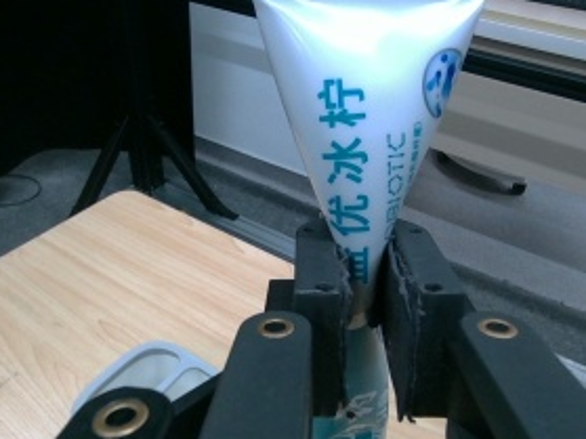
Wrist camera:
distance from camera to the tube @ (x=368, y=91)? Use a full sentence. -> In camera coordinates, the tube @ (x=368, y=91) has a depth of 7.4 centimeters.
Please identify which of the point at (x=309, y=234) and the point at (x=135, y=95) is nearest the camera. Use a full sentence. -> Of the point at (x=309, y=234) and the point at (x=135, y=95), the shallower in depth is the point at (x=309, y=234).
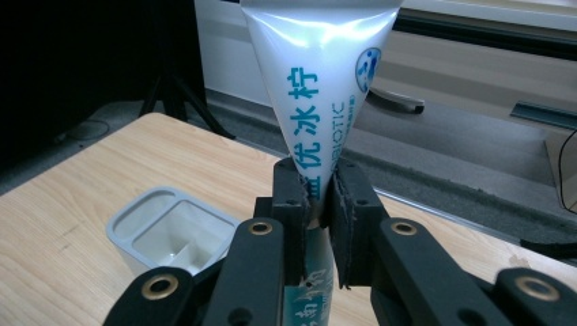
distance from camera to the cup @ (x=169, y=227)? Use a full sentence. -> In camera coordinates, the cup @ (x=169, y=227) has a depth of 30.2 centimeters.
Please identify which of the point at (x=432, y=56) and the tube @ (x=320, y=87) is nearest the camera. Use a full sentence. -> Of the point at (x=432, y=56) and the tube @ (x=320, y=87), the shallower in depth is the tube @ (x=320, y=87).
